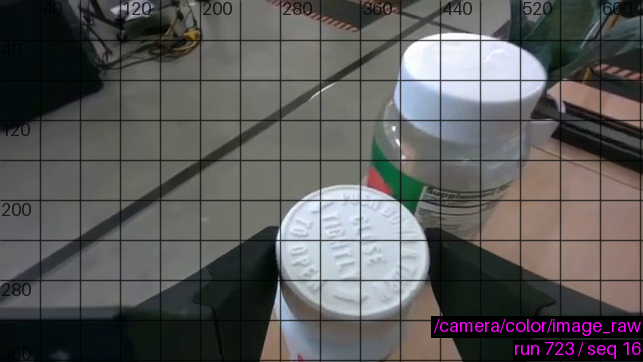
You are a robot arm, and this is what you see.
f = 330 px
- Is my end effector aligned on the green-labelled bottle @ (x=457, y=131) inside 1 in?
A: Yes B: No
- B
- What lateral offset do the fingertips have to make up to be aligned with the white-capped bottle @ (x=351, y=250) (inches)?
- 0.1 in to the left
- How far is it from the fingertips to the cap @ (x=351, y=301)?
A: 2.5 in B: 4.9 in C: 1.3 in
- C
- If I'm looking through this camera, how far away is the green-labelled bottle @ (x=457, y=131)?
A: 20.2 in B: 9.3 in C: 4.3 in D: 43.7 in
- C
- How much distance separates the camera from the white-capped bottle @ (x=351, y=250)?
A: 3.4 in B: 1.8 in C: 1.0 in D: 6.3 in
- A
